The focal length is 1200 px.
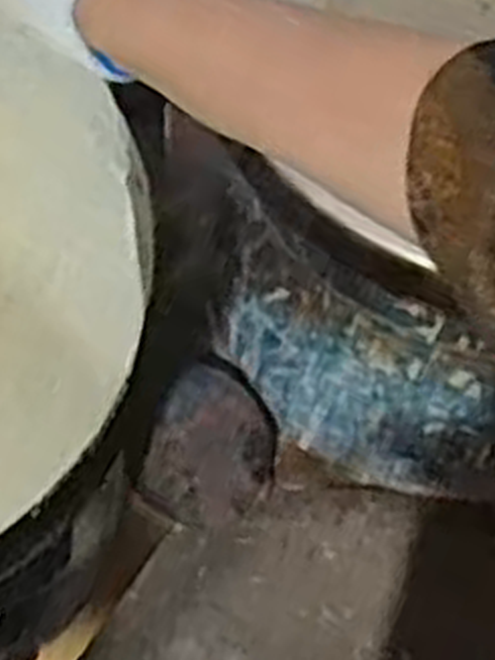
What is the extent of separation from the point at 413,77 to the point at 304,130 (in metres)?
0.04

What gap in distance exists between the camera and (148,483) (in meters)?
0.92

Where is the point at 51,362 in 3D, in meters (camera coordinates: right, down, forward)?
(-0.093, 0.015, 0.564)

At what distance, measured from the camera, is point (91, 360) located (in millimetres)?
566

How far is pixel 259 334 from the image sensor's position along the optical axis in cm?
85.8

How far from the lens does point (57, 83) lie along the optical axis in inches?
21.28

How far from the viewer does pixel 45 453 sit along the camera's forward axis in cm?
55.7

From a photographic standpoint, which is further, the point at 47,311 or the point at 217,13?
the point at 47,311

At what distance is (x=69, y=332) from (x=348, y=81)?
0.20 m

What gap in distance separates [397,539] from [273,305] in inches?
22.62

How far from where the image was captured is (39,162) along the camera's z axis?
553 millimetres

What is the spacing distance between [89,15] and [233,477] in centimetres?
51.9

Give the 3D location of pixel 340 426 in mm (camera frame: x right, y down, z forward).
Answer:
(65, 68, 872)

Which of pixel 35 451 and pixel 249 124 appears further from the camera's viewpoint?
pixel 35 451

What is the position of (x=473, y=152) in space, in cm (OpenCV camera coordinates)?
(7.6, -6.1, 41.5)

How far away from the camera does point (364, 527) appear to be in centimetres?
131.1

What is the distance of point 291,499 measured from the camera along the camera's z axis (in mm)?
1309

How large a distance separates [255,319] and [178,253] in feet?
0.37

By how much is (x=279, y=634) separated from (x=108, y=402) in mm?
770

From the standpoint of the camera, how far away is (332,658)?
1277 mm
